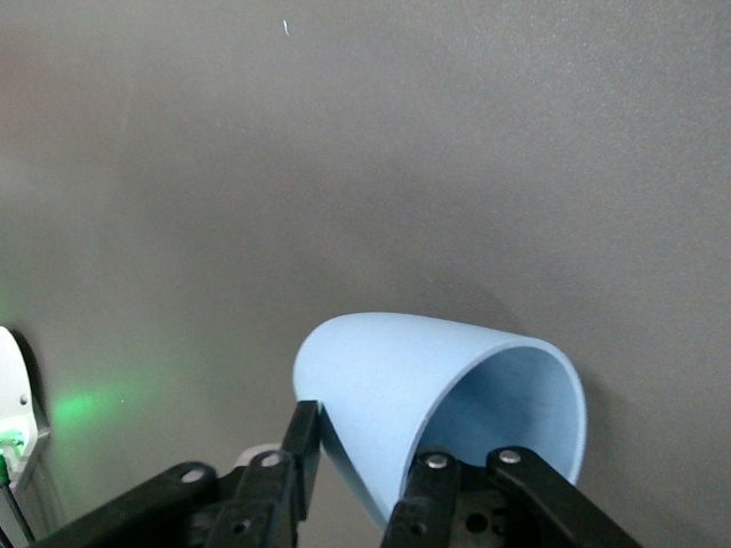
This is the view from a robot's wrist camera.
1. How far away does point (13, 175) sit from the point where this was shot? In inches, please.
about 19.2 in
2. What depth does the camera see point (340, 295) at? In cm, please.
about 24.0 cm
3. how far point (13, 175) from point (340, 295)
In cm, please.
about 46.9 cm
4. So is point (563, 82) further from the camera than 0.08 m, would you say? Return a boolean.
true
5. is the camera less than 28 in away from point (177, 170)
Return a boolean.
true
